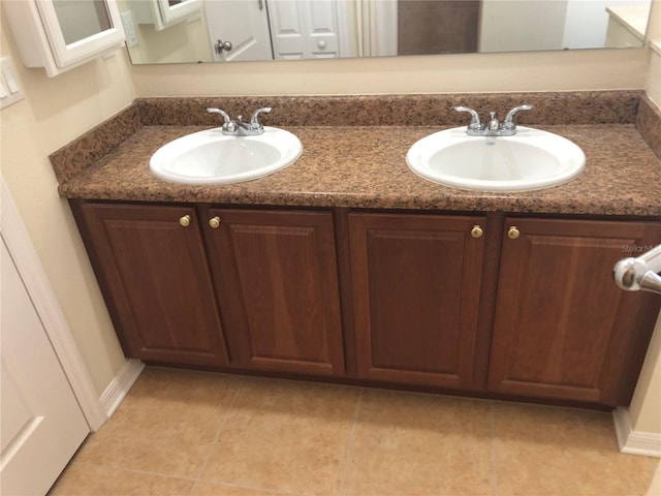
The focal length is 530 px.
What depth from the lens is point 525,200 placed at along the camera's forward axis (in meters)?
1.30

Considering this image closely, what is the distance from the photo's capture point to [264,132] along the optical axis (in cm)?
179

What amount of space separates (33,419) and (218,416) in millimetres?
574

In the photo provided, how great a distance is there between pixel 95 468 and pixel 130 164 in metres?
0.98

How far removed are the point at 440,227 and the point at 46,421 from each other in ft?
4.21

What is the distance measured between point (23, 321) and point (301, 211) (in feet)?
2.71

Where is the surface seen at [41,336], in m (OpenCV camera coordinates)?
(-0.84, 0.26, 1.54)

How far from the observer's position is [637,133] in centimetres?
160

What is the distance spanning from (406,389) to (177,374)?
34.3 inches

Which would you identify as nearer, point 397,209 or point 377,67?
point 397,209

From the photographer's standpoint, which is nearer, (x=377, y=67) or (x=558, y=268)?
(x=558, y=268)

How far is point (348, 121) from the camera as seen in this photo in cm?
183

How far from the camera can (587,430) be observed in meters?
1.69

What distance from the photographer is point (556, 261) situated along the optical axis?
1.40 m

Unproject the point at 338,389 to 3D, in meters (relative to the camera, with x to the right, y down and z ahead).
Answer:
(0.03, 0.51, 1.92)

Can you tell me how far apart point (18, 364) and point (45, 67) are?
0.80 m

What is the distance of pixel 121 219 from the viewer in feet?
5.26

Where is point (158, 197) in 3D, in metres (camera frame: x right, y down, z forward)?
(-0.49, -0.14, 1.51)

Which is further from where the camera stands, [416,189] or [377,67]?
[377,67]

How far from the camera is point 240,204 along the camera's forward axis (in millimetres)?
1503

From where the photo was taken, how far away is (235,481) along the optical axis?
1.63 m
